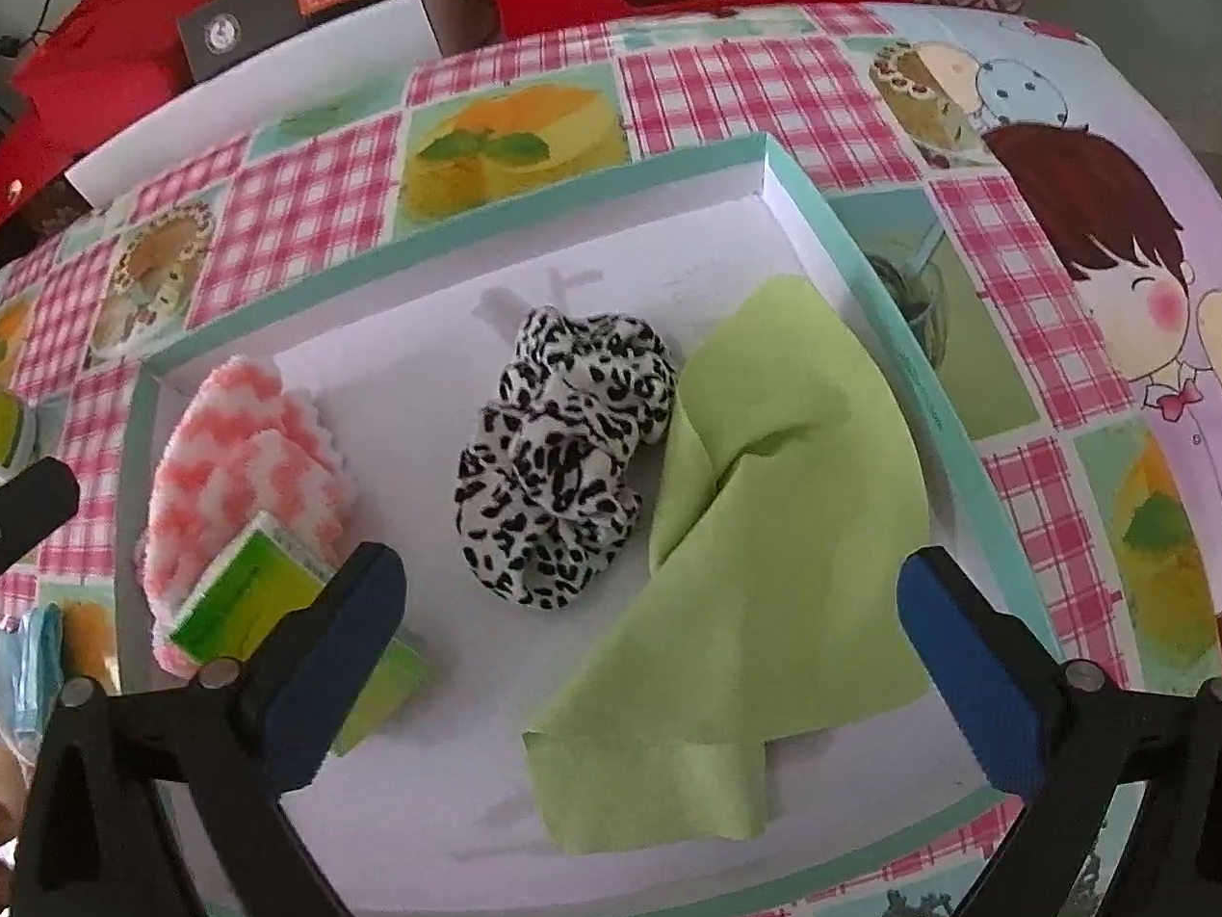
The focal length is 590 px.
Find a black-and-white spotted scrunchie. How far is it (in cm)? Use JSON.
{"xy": [564, 457], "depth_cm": 15.1}
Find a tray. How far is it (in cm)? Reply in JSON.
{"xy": [482, 254], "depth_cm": 21.9}
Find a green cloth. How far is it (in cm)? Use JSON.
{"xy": [769, 543], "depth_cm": 15.3}
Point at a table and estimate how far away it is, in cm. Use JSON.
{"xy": [1068, 312], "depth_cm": 19.4}
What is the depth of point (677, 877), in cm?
12.1
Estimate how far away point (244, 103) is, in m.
0.339
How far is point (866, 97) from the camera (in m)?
0.262
